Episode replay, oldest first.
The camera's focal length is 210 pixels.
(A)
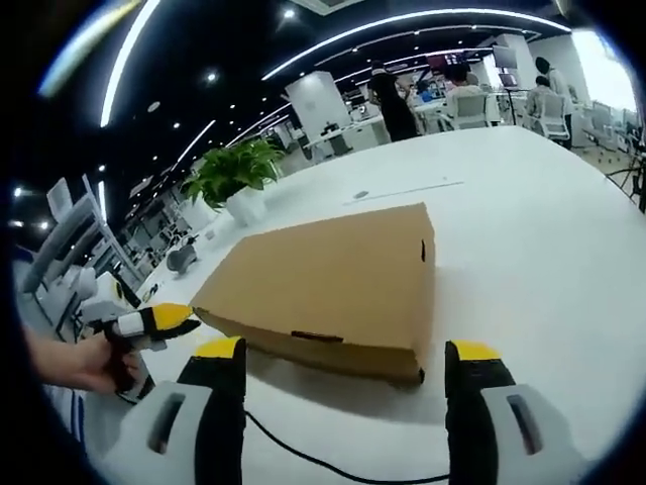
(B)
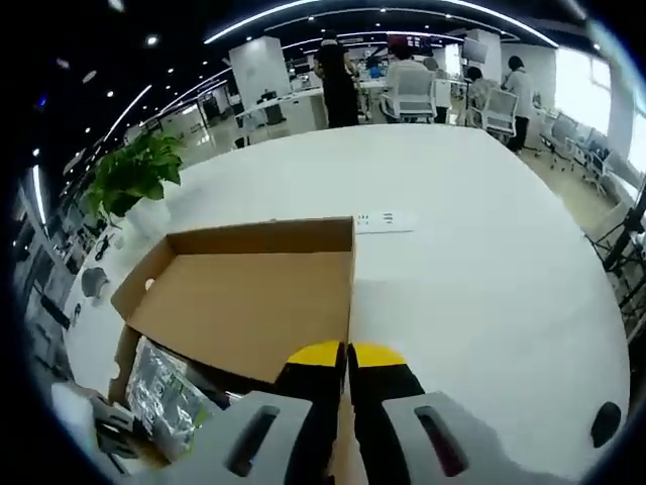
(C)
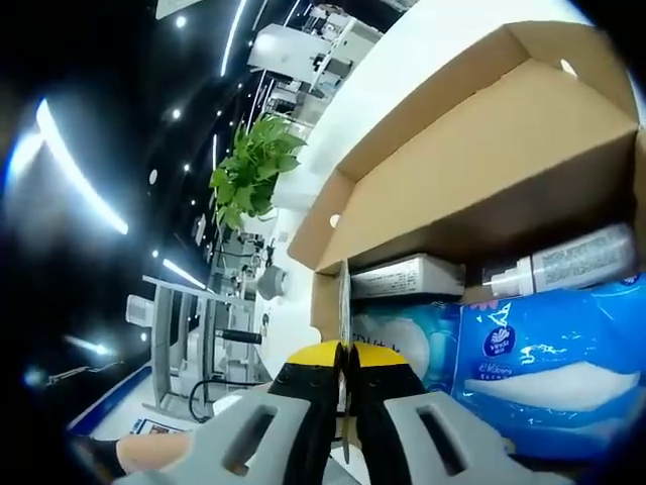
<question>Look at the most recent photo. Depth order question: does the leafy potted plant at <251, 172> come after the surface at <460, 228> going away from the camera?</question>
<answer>Yes</answer>
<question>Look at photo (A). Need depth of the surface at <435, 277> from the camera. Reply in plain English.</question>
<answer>Looks like 0.237 m.</answer>
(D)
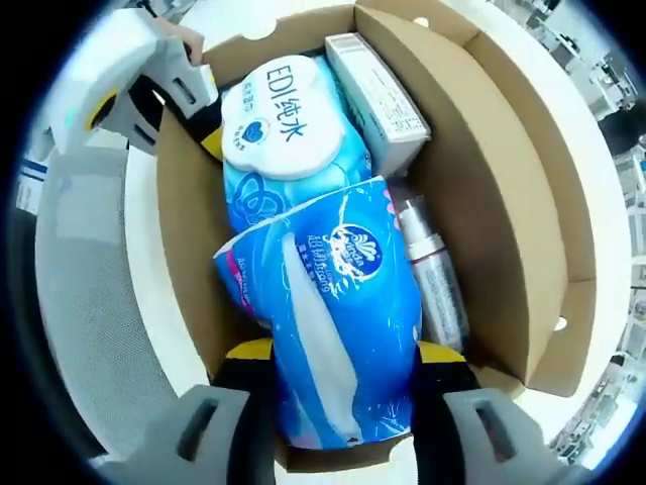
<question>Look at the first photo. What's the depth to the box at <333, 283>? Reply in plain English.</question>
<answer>I'd estimate 0.159 m.</answer>
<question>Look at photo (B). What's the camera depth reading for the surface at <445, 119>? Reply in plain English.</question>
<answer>It's roughly 2.989 m from the lens.</answer>
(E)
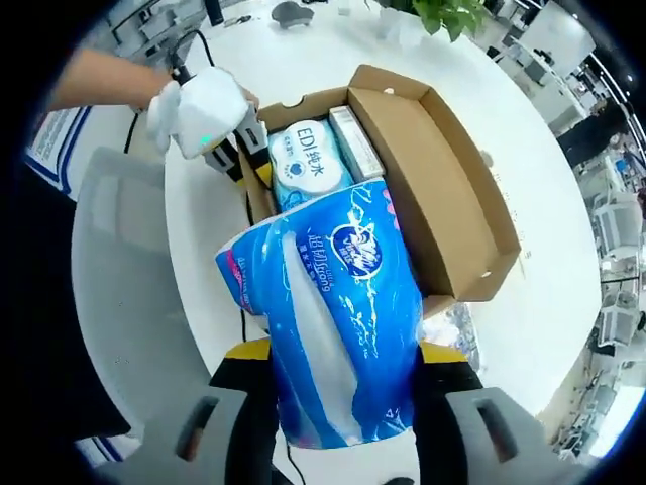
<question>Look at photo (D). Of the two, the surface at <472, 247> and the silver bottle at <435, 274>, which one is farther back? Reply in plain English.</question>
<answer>I think the silver bottle at <435, 274>.</answer>
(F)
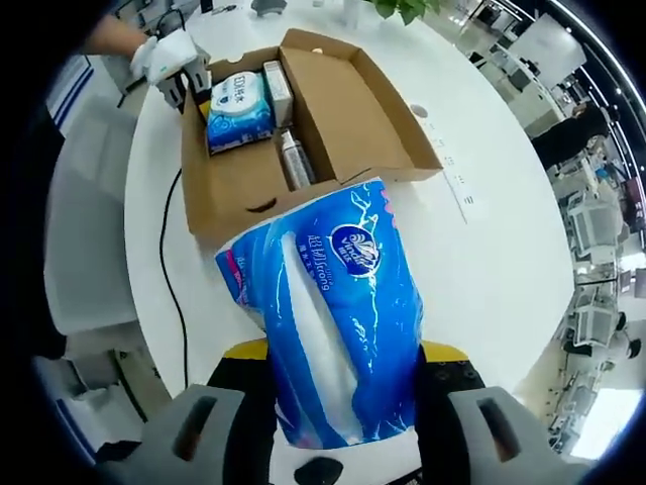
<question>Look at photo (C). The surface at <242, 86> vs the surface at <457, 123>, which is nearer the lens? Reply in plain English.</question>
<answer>The surface at <457, 123> sits closer.</answer>
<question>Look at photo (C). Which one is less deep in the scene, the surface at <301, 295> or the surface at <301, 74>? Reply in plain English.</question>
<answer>the surface at <301, 295></answer>
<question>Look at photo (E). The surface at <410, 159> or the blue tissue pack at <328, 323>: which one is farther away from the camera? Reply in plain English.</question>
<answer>The surface at <410, 159> is the more distant one.</answer>
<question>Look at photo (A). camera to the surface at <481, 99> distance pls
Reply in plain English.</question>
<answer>About 1.375 m.</answer>
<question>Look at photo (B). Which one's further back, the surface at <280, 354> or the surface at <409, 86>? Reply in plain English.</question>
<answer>The surface at <409, 86>.</answer>
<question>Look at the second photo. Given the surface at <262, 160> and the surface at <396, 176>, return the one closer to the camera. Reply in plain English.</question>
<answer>Should be the surface at <396, 176>.</answer>
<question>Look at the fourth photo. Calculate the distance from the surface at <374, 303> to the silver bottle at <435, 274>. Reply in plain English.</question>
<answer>Around 0.073 m, point to point.</answer>
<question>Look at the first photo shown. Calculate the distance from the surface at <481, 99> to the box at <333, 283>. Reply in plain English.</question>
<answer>Approximately 2.403 m.</answer>
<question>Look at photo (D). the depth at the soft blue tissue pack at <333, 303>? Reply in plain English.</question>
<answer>The depth is 0.075 m.</answer>
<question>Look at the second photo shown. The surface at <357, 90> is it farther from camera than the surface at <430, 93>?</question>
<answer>Yes</answer>
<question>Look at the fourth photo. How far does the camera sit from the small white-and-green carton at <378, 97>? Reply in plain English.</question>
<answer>It's 0.099 m away.</answer>
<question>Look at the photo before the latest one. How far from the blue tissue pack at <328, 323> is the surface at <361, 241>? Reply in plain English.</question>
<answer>~0.032 m</answer>
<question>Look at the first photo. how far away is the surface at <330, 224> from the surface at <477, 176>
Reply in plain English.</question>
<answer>approx 0.370 m</answer>
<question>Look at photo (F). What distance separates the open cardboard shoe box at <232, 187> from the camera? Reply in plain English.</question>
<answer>The depth is 0.258 m.</answer>
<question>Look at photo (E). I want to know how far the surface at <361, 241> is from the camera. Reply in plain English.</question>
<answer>I'd say 0.077 m.</answer>
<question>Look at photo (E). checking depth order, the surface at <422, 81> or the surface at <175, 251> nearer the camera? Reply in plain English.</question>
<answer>The surface at <175, 251>, by the look of it.</answer>
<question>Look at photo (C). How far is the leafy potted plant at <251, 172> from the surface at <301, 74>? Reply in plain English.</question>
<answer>5.187 m</answer>
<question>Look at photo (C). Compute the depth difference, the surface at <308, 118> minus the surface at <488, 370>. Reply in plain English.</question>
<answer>Roughly 4.433 m.</answer>
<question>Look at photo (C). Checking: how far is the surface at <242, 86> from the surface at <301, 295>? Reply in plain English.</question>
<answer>6.365 m</answer>
